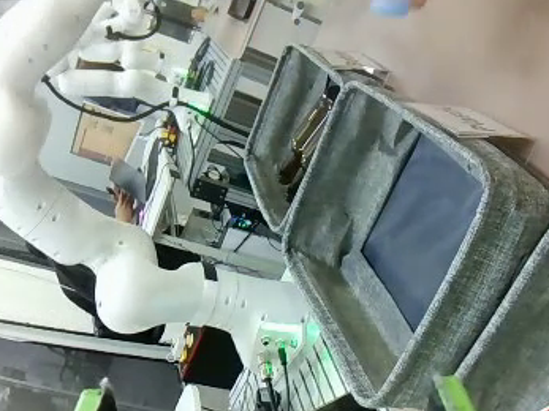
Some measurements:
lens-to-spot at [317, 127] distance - 0.902 meters
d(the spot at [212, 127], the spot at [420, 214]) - 1.805 meters
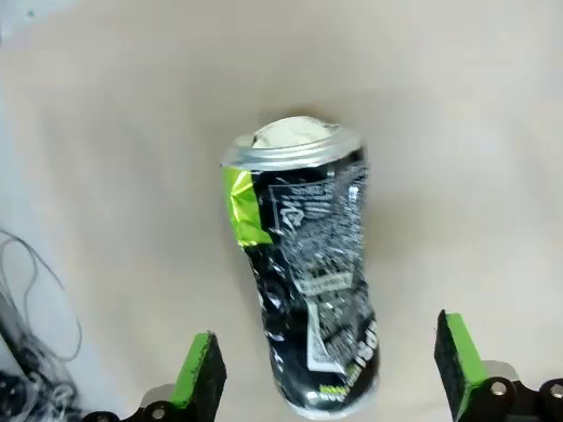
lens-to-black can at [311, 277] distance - 0.150 meters
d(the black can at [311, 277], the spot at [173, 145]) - 0.092 meters
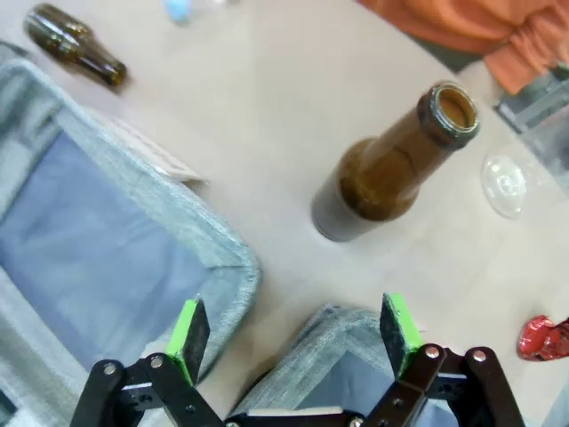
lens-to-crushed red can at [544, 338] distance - 0.261 meters
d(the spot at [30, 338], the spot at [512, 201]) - 0.557 meters
